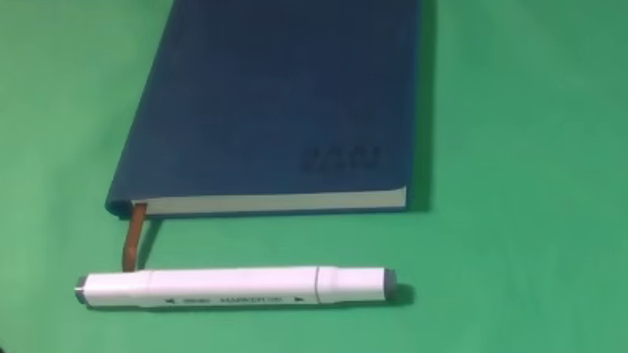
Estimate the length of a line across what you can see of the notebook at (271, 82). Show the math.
Physical span ~ 15.8 cm
Edge pixels: (145, 86), (416, 79)
Span in pixels = sqrt((416 - 145)**2 + (86 - 79)**2) = 271 px
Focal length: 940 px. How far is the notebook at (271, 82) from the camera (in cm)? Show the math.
Distance = focal length * physical span / span in pixels = 940 * 15.8 / 271 = 54.8 cm
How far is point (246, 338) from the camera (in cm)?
44.6
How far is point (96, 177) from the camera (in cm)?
52.8
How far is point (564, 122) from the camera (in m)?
0.531
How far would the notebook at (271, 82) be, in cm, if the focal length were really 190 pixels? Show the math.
Distance = focal length * physical span / span in pixels = 190 * 15.8 / 271 = 11.1 cm
